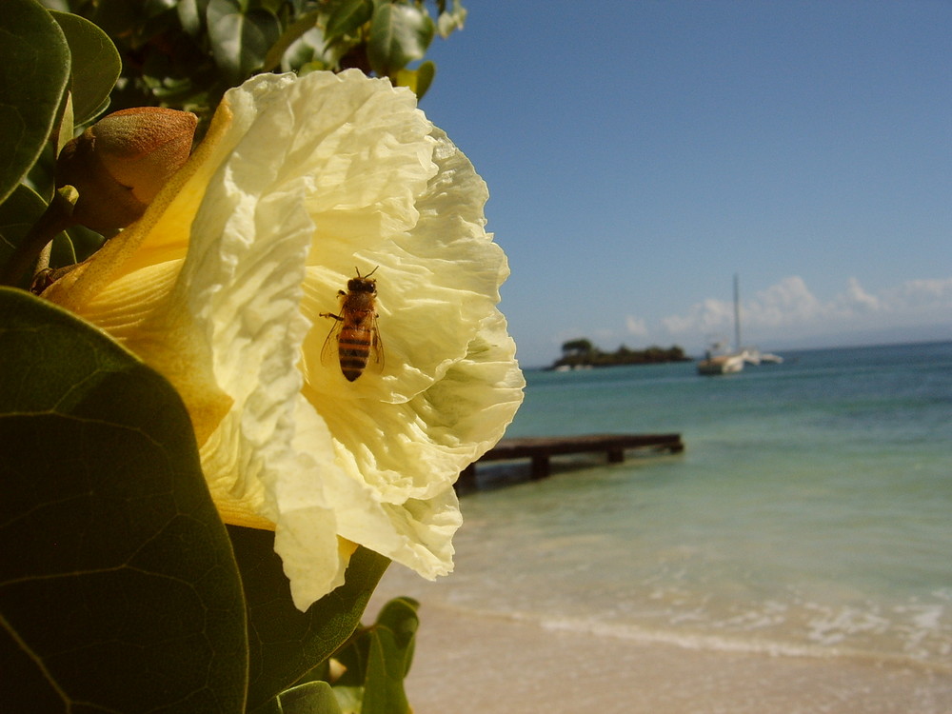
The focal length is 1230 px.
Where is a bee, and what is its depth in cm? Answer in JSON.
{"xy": [355, 327], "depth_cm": 16.8}
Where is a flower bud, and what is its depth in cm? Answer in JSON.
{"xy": [124, 164], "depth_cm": 15.9}
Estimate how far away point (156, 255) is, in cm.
14.2
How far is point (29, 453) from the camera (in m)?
0.125
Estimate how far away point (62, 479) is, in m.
0.125
